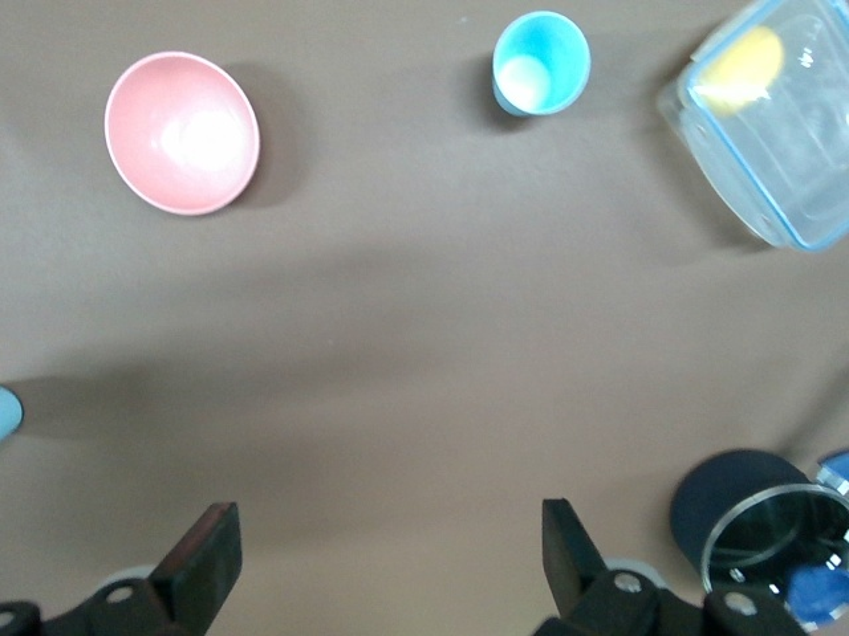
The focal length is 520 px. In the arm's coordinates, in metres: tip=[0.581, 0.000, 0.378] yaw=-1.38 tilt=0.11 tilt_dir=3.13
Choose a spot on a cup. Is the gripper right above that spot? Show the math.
Cup: at (540, 58)
Going straight down, the gripper lands at: (421, 298)
Gap right in the image ≈ 0.115 m
Gap up in the image ≈ 0.224 m
Image right, in the arm's axes = (cos(yaw), sin(yaw)) = (cos(-1.38), sin(-1.38)) = (0.190, -0.982)
Image up, in the arm's axes = (-sin(yaw), cos(yaw)) = (0.982, 0.190)
Move = gap right × image right + gap up × image up = 0.115 × (0.190, -0.982) + 0.224 × (0.982, 0.190) = (0.242, -0.070) m
Target = tip + move = (0.581, 0.000) + (0.242, -0.070) = (0.823, -0.070) m
Length of the move = √(0.242² + (-0.070)²) = 0.252 m
Lined up (within 0.02 m)? 0.252 ≥ 0.02, so no
